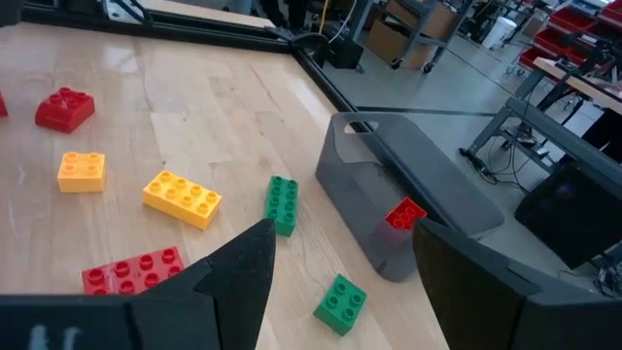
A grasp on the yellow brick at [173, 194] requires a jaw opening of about 4 centimetres.
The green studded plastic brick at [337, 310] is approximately 3 centimetres in width.
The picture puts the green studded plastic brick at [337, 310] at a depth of 26 centimetres.
